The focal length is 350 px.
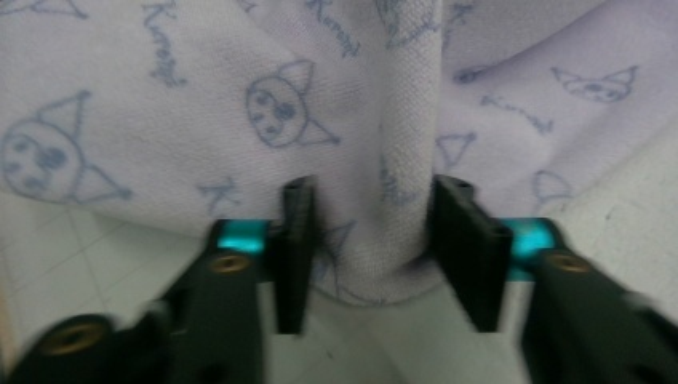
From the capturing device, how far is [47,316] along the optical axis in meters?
0.109

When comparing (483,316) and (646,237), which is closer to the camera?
(483,316)

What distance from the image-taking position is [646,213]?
0.110 metres

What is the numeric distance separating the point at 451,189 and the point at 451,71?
0.148 ft

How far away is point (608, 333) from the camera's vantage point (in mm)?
47

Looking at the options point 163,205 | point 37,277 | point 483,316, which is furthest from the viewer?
point 37,277

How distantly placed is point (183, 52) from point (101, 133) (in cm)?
3.1

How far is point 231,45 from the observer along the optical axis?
0.320ft

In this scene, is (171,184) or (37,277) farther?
(37,277)

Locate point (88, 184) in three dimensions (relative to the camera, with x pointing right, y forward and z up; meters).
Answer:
(-0.064, 0.088, 0.002)

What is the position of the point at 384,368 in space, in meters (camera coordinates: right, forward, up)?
(0.013, 0.095, -0.048)

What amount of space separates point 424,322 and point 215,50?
9.8 cm

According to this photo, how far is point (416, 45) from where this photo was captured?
3.11 inches

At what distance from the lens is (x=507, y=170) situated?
0.316 feet

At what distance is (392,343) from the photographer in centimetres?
9.7

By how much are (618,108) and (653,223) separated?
0.127 ft

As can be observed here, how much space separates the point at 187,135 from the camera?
94 millimetres

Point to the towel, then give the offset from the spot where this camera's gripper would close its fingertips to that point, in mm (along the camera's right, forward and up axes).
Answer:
(159, 96), offset (-57, -19, 32)
